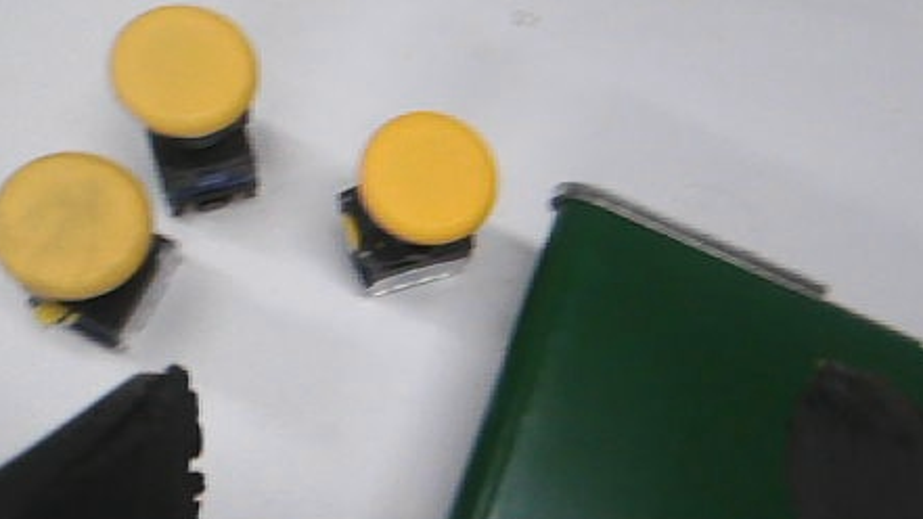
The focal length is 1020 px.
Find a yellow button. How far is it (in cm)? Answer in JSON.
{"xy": [181, 61], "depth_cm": 27.5}
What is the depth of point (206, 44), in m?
0.278
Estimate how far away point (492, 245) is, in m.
0.353
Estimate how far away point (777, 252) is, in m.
0.375
